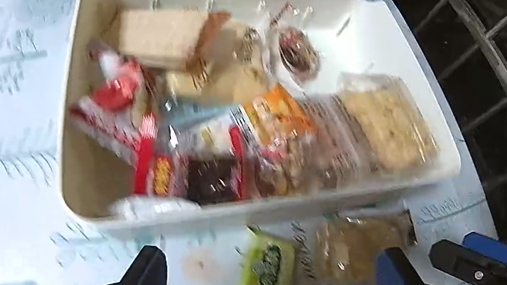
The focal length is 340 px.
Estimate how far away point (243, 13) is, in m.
0.359
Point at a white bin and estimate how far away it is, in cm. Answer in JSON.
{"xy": [357, 35], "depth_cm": 39.4}
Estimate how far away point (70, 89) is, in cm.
19.5
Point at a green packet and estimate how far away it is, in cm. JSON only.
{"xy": [270, 257], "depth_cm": 26.3}
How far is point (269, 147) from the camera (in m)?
0.266
